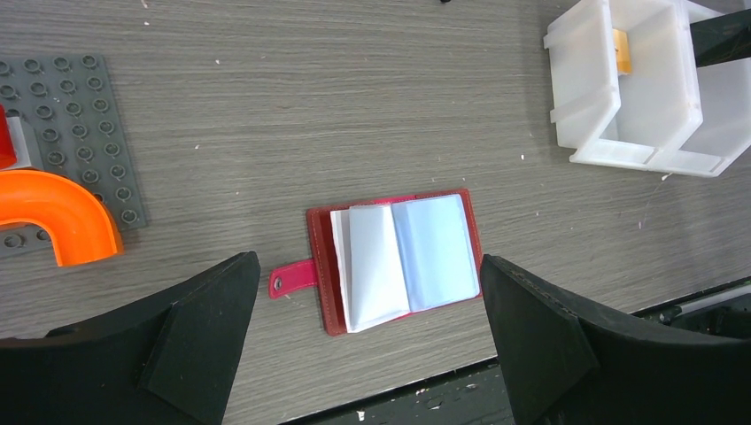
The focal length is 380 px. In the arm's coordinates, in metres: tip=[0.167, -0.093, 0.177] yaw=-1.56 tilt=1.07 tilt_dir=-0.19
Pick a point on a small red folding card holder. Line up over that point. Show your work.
Small red folding card holder: at (313, 272)
Spot straight below the gripper: (296, 268)
Offset right in the picture ≈ 0.016 m
Offset up in the picture ≈ -0.002 m
Picture right, in the arm's axes = (cos(yaw), sin(yaw)) = (cos(-1.56), sin(-1.56)) = (0.011, -1.000)
Picture up, in the arm's axes = (-sin(yaw), cos(yaw)) = (1.000, 0.011)
Move = offset right · picture right + offset up · picture up = 0.016 · (0.011, -1.000) + (-0.002) · (1.000, 0.011) = (-0.002, -0.016) m
Target = tip + move = (0.167, -0.093) + (-0.002, -0.016) = (0.165, -0.109) m
Length of the move = √((-0.002)² + (-0.016)²) = 0.016 m
Already lined up (within 0.02 m)? 0.016 < 0.02, so yes
